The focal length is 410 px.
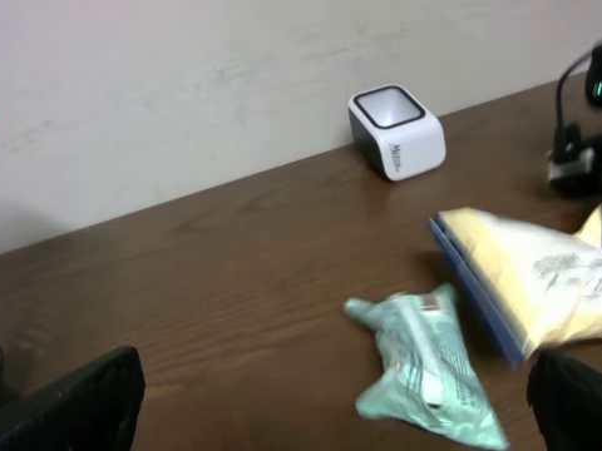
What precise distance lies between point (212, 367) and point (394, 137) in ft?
1.033

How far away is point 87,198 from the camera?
1.830 feet

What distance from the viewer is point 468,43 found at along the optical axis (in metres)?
0.602

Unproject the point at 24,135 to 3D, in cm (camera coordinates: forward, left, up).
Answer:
(50.8, 32.8, 10.7)

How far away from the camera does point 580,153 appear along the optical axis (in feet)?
1.091

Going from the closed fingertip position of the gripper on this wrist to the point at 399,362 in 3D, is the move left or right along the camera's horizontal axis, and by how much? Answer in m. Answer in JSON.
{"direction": "right", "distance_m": 0.054}

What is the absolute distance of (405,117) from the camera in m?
0.488

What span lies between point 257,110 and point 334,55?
0.427 ft

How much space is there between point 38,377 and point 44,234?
274 millimetres

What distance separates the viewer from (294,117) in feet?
1.907

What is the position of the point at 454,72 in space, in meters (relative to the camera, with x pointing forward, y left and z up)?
(0.616, -0.239, 0.239)

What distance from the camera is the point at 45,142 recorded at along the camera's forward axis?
1.693 feet

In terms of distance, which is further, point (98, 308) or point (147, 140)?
point (147, 140)

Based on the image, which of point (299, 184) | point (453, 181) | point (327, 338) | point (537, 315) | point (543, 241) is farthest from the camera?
point (299, 184)

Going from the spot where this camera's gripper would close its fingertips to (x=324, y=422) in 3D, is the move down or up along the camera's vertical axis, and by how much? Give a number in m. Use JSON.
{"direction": "down", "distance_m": 0.091}

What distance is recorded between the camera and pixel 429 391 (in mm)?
223

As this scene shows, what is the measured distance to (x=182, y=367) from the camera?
321 mm

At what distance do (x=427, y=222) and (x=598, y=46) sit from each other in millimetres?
220

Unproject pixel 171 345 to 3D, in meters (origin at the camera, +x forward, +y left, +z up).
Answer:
(0.344, 0.106, -0.099)

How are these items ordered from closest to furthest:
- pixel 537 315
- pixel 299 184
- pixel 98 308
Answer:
pixel 537 315, pixel 98 308, pixel 299 184

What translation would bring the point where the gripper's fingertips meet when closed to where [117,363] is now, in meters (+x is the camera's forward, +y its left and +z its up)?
(-0.001, 0.047, 0.003)

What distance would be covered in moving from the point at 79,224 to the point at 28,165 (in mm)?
94

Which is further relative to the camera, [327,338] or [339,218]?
[339,218]

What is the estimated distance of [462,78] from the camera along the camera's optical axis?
0.623 meters

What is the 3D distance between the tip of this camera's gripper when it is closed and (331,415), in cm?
18.7

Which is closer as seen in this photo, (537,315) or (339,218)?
(537,315)

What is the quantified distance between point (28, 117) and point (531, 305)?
1.827ft
